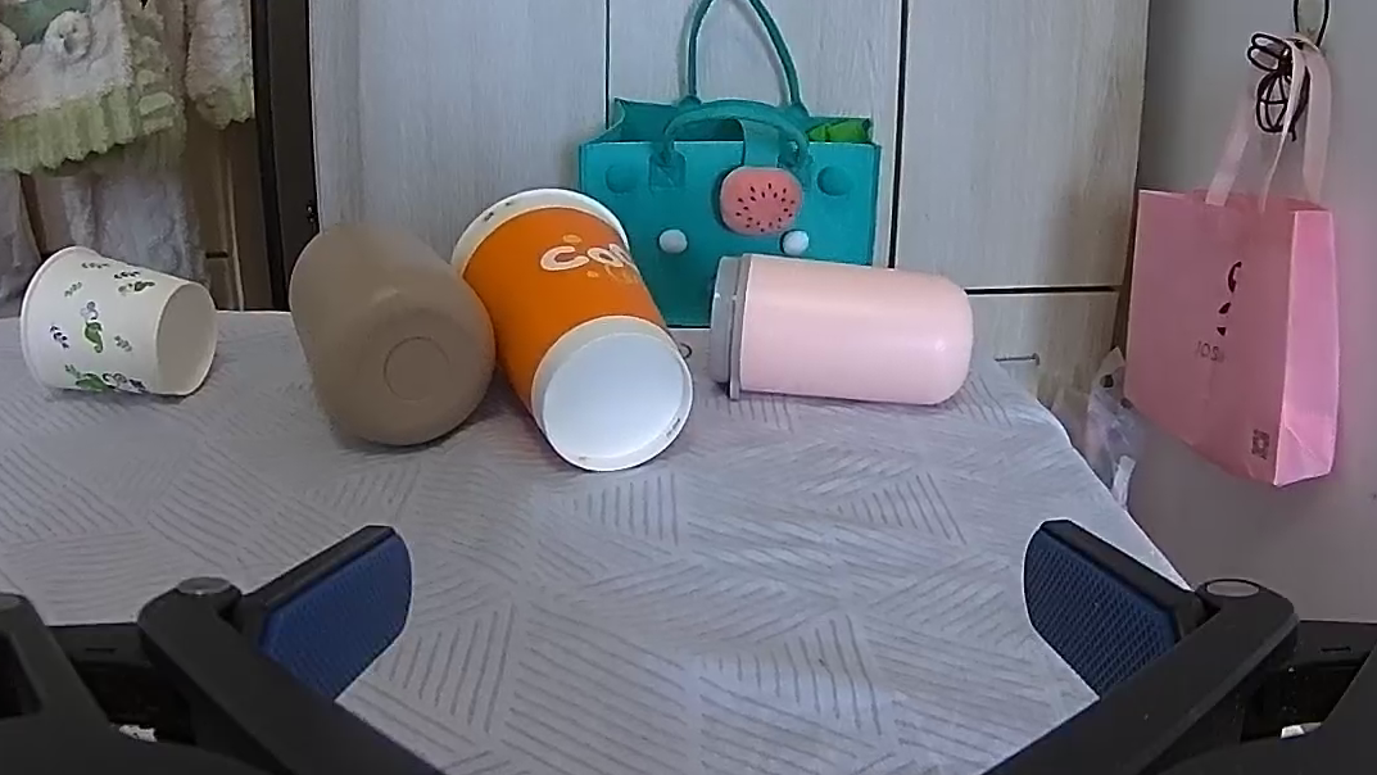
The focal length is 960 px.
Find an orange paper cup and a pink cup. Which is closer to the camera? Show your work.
Orange paper cup: pixel (584, 345), depth: about 33.8 cm
Pink cup: pixel (791, 329), depth: about 40.7 cm
Compare the depths: 33.8 < 40.7
Closer to the camera: orange paper cup
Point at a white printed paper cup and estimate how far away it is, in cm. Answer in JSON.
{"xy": [99, 322], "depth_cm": 35.9}
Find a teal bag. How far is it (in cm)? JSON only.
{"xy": [698, 178], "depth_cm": 90.2}
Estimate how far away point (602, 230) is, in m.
0.427
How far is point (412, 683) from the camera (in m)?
0.236
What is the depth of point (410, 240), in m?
0.396
